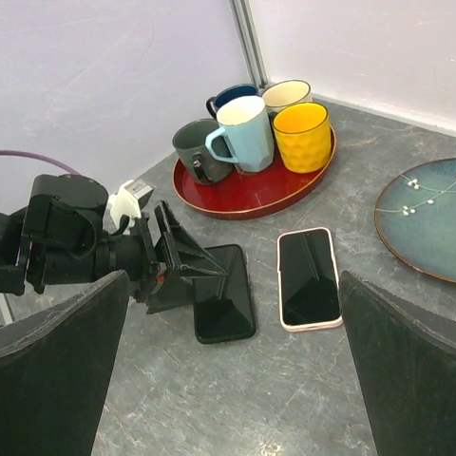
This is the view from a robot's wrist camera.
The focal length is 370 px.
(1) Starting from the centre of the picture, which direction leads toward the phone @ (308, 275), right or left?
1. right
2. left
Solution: 1
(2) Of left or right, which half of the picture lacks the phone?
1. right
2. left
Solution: 2
